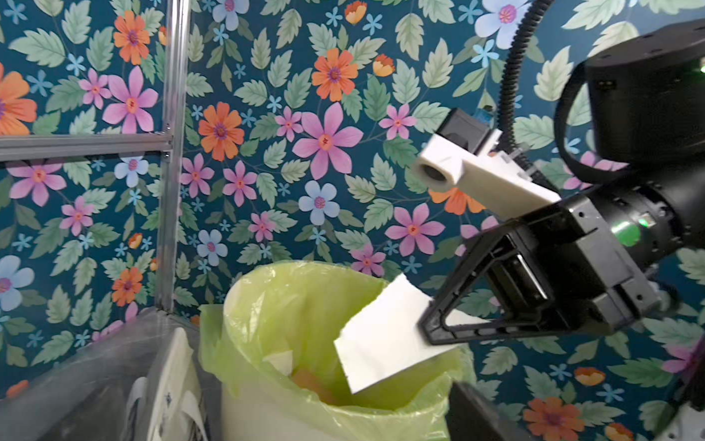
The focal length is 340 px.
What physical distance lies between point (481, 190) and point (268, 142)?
0.540 m

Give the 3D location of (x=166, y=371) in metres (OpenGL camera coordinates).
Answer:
(-0.170, -0.129, -0.283)

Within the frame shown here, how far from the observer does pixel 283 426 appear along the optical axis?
0.904 ft

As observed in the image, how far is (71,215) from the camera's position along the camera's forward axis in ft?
1.734

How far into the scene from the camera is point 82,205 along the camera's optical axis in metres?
0.546

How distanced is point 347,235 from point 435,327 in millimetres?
481

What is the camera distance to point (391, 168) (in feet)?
2.165

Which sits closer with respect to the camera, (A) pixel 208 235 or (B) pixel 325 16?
(B) pixel 325 16

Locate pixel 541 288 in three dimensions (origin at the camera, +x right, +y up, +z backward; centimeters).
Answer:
(10.6, -3.7, -22.0)

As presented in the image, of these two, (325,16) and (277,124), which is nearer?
(325,16)

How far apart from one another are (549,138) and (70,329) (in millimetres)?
917

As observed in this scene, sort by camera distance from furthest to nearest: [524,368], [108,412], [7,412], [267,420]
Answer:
[524,368] → [7,412] → [267,420] → [108,412]

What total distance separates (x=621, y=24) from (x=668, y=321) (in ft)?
1.430

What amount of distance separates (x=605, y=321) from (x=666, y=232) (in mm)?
72

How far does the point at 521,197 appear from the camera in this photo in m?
0.237

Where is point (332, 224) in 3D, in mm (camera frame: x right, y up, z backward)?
(-49, -7, -709)

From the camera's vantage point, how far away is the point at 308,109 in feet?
2.186

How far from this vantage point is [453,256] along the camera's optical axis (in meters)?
0.672

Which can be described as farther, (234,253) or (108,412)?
(234,253)

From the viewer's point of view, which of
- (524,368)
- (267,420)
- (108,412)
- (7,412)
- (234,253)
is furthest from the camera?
(234,253)

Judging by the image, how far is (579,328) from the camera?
0.689 feet

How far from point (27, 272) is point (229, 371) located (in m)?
0.464

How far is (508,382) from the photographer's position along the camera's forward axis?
0.713 meters
